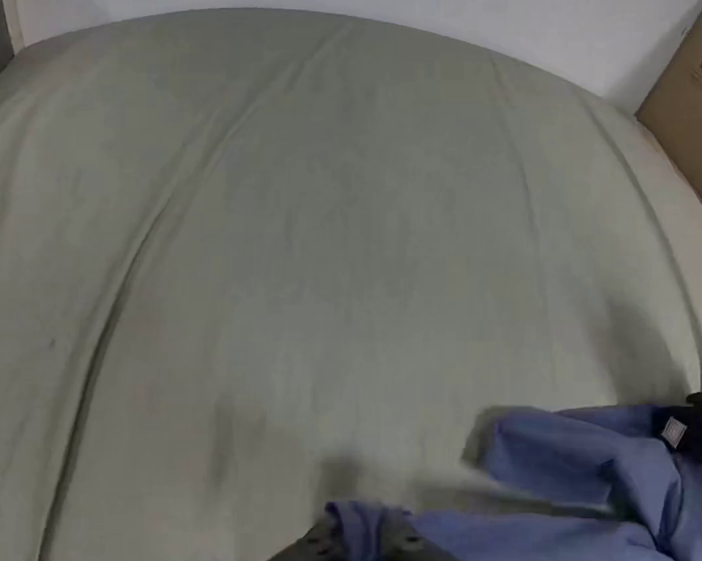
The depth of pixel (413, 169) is 316 mm.
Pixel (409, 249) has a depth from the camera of 254 mm.
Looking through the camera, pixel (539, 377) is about 210 mm away.
